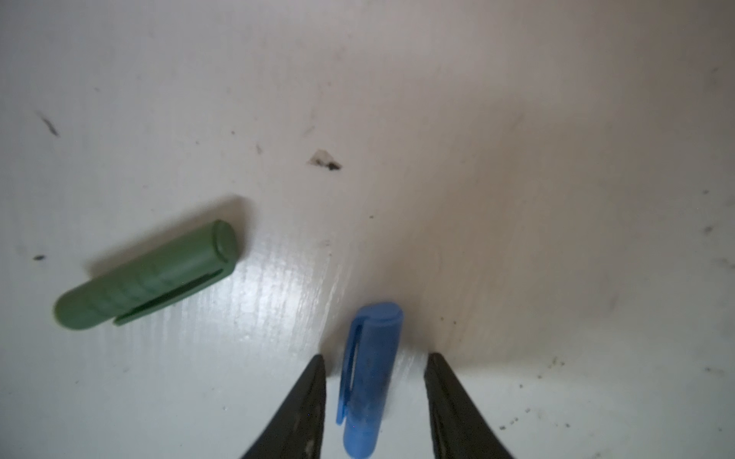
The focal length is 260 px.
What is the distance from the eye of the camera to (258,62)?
0.069m

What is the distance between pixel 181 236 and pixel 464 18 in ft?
0.321

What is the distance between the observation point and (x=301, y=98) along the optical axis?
0.072m

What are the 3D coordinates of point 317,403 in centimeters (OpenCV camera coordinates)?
(-1.9, 5.4, 8.2)

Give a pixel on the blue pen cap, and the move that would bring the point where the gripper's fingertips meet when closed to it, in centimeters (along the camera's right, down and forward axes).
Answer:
(370, 377), offset (-0.1, -0.1, -0.7)

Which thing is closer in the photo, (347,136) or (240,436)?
(347,136)

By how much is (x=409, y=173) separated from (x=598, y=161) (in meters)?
0.058

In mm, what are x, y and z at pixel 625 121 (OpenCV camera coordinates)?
(73, -28, 75)

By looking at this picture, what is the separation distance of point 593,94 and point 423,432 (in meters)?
0.097

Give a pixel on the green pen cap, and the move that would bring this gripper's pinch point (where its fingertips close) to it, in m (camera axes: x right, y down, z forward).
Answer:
[146, 278], offset (-0.067, -0.035, -0.018)

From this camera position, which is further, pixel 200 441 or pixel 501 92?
pixel 200 441

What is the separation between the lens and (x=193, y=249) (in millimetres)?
74

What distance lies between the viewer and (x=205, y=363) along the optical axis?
0.318 ft

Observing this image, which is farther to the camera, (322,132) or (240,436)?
(240,436)

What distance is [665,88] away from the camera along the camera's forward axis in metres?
0.073

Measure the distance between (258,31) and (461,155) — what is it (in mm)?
64

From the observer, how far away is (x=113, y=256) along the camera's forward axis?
8.4cm

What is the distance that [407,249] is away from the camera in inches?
3.38

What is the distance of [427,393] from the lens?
0.100 m
